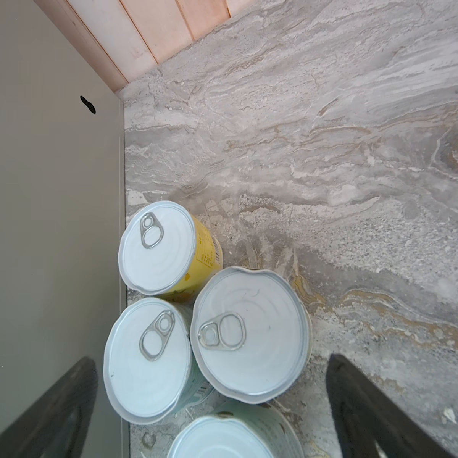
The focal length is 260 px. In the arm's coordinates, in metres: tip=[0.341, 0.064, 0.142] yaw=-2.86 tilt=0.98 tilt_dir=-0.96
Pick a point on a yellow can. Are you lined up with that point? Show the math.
Yellow can: at (160, 245)
Going straight down, the gripper lands at: (256, 363)
Gap right in the picture ≈ -0.073 m
Gap up in the picture ≈ 0.080 m
Picture right, in the arm's axes = (cos(yaw), sin(yaw)) = (cos(-2.86), sin(-2.86)) = (-0.961, -0.278)
Picture up, in the arm's axes = (-sin(yaw), cos(yaw)) = (0.278, -0.961)
Move = gap right * picture right + gap up * picture up = -0.073 * (-0.961, -0.278) + 0.080 * (0.278, -0.961) = (0.092, -0.057) m
Goal = tip + move = (0.341, 0.064) + (0.092, -0.057) = (0.433, 0.007) m
Length of the move = sqrt(0.092^2 + (-0.057)^2) = 0.108 m
Lined up (within 0.02 m)? 0.108 >= 0.02, so no
